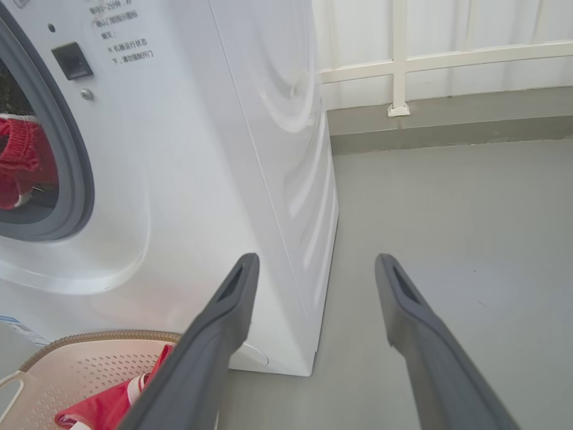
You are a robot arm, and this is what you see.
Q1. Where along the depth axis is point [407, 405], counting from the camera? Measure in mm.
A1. 358 mm

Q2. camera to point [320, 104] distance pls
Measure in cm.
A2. 49.8 cm

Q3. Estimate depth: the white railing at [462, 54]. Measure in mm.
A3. 746 mm

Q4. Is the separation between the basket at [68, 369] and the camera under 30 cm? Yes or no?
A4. no

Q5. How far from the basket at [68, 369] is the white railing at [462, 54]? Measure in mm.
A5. 1081 mm

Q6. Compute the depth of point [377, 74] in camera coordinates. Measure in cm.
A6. 81.0 cm

